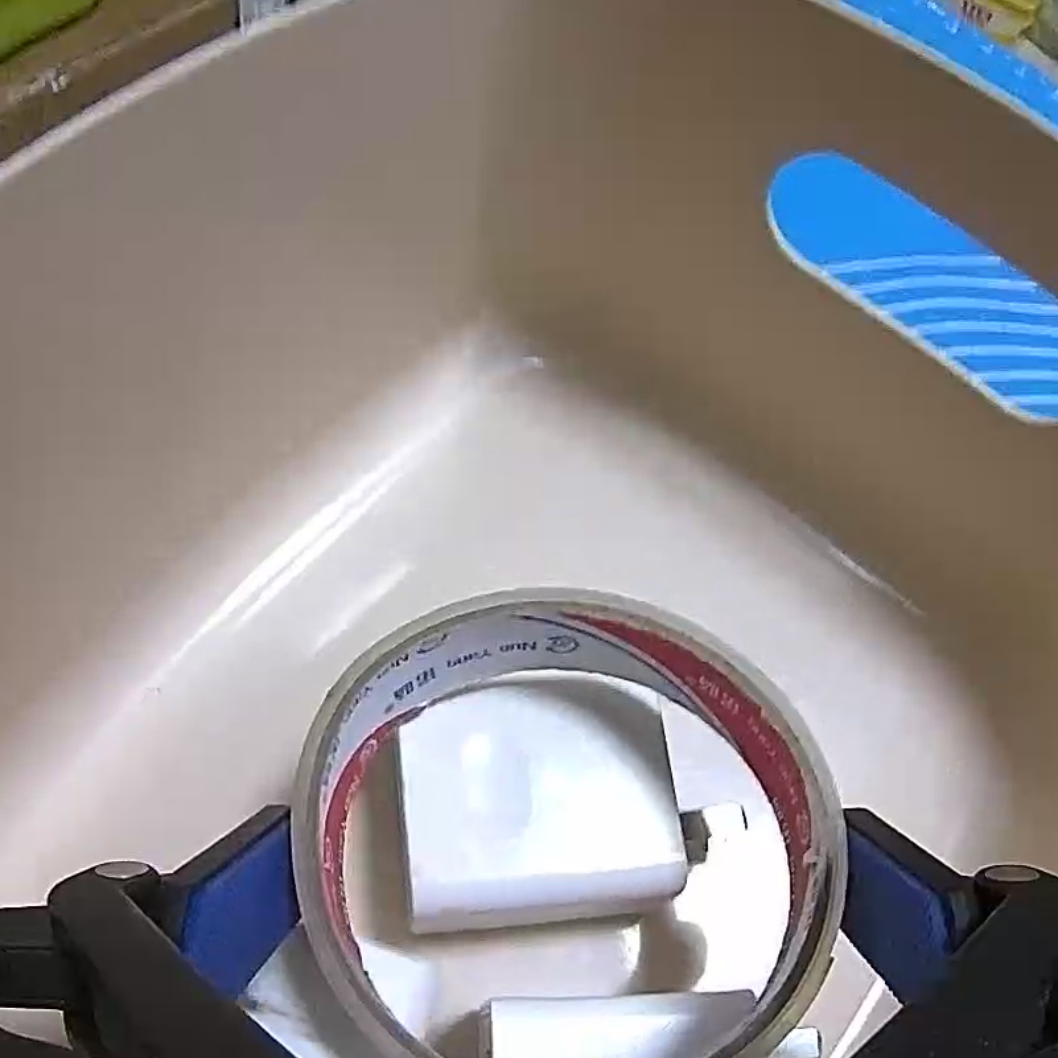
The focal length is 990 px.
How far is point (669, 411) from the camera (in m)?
0.246
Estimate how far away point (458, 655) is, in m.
0.160
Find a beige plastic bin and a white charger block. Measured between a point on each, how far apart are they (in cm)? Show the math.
Beige plastic bin: at (189, 407), depth ≈ 17.3 cm
White charger block: at (539, 826), depth ≈ 17.3 cm
Difference in the image plane ≈ 10.1 cm
Depth difference = 17.3 - 17.3 = 0.0 cm
Total distance = sqrt(difference in the image plane^2 + depth difference^2) = sqrt(10.1^2 + 0.0^2) = 10.1 cm
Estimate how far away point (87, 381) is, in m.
0.146
